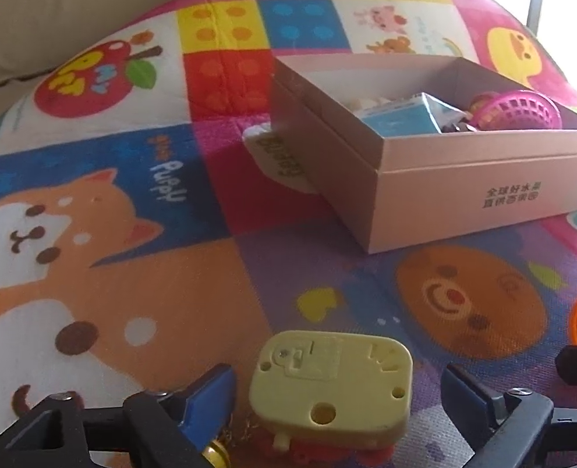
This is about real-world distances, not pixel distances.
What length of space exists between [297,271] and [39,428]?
15.9 centimetres

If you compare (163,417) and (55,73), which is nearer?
(163,417)

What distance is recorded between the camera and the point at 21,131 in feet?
1.175

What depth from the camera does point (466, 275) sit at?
22.1cm

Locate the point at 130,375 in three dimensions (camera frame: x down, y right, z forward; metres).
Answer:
(0.059, -0.069, 0.171)

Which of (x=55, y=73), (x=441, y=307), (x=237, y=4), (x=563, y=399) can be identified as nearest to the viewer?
(x=563, y=399)

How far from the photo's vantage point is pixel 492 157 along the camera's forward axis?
224 mm

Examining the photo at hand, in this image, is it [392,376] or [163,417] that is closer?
[163,417]

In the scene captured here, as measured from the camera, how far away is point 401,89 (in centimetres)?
38.8

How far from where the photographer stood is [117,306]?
0.673 feet

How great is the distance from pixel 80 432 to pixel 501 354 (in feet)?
0.566

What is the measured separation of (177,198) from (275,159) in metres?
0.086

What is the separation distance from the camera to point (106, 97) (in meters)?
0.390

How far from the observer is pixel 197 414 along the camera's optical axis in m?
0.104

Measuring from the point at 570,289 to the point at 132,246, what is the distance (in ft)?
0.841

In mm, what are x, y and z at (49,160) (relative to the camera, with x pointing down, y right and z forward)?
(-68, -213, 342)

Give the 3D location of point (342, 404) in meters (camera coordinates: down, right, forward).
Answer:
(0.051, 0.016, 0.123)

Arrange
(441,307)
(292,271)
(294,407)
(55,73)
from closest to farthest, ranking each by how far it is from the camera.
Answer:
1. (294,407)
2. (441,307)
3. (292,271)
4. (55,73)

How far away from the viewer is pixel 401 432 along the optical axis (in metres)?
0.118

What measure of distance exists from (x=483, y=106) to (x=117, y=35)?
15.95 inches

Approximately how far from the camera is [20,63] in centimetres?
95.1

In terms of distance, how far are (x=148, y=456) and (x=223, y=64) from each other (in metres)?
0.428

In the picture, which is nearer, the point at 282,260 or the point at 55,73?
the point at 282,260
